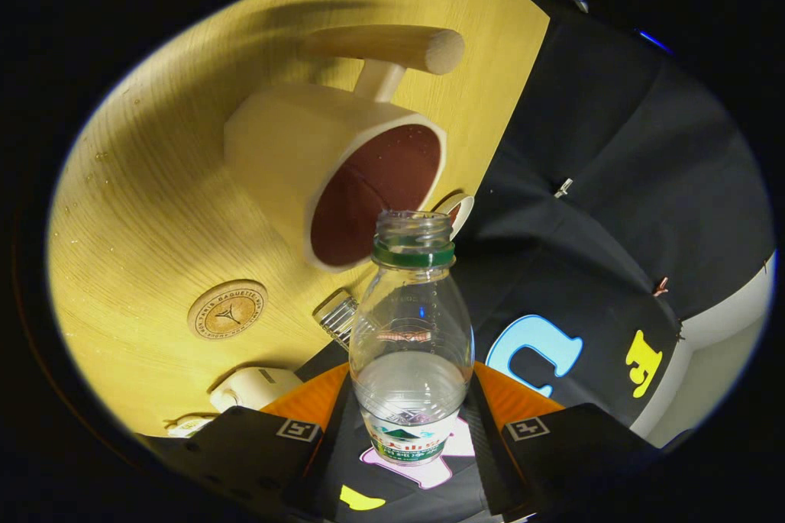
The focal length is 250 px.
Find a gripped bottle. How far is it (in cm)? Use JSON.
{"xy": [411, 335], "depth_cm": 9.6}
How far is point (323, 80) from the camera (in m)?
0.115
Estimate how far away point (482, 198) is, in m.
0.933
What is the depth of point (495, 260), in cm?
79.2
